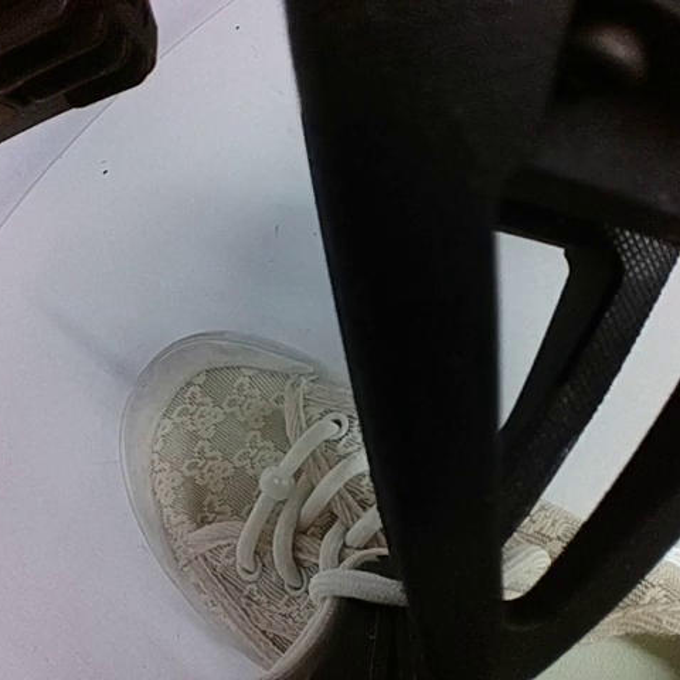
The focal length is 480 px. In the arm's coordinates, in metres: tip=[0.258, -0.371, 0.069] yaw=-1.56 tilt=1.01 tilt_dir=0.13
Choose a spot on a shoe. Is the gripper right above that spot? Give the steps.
Shoe: pixel (247, 466)
Spot straight below the gripper: (436, 583)
Gap right in the image ≈ -0.057 m
Gap up in the image ≈ 0.036 m
Image right, in the arm's axes = (cos(yaw), sin(yaw)) = (cos(-1.56), sin(-1.56)) = (0.011, -1.000)
Image up, in the arm's axes = (-sin(yaw), cos(yaw)) = (1.000, 0.011)
Move = gap right × image right + gap up × image up = -0.057 × (0.011, -1.000) + 0.036 × (1.000, 0.011) = (0.035, 0.057) m
Target = tip + move = (0.258, -0.371) + (0.035, 0.057) = (0.293, -0.314) m
Distance to move = √(0.035² + 0.057²) = 0.067 m
Lined up (within 0.02 m)? 0.067 ≥ 0.02, so no
